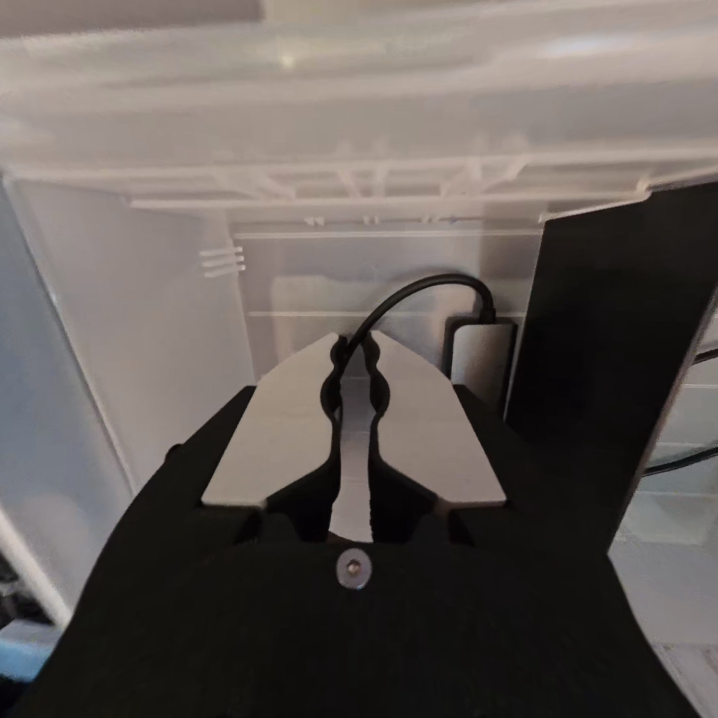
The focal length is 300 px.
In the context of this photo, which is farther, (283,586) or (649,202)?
(649,202)

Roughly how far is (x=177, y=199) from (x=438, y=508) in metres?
0.097

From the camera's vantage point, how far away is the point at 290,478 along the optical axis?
0.067 metres

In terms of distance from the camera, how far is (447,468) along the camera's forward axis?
69 millimetres

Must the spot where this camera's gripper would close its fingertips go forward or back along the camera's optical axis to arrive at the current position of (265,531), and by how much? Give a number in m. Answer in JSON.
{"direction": "back", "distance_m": 0.086}

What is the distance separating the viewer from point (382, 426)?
8.0 centimetres

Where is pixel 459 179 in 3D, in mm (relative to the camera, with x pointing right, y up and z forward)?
(21, 37, 62)

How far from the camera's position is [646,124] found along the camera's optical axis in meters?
0.041

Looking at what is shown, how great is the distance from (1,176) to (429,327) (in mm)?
133

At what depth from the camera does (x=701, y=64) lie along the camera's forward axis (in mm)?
31

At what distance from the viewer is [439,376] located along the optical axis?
0.099 m

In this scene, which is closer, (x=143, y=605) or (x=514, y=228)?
(x=143, y=605)

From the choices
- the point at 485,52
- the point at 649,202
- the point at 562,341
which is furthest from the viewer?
the point at 562,341

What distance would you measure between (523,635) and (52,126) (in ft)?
0.310

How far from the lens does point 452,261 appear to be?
13.1cm

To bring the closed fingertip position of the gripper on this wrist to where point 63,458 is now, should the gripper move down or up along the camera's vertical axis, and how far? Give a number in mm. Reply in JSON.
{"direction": "down", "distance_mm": 33}

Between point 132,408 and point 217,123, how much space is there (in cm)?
8.2

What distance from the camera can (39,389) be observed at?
2.55 inches

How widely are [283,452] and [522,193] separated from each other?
86 millimetres

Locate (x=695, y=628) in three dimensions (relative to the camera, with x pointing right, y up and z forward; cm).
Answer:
(16.9, -13.6, 15.1)

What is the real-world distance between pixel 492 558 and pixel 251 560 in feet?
0.132

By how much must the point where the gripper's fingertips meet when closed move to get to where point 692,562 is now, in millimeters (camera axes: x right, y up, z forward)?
(198, -130, 35)

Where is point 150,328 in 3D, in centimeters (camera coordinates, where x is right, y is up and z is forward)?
(-6.4, 0.9, 9.3)

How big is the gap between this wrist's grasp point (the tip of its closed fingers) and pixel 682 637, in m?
0.218

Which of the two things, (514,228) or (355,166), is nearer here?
(355,166)

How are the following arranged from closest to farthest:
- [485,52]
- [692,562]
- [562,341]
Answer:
[485,52]
[562,341]
[692,562]

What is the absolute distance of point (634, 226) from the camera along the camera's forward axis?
78 mm
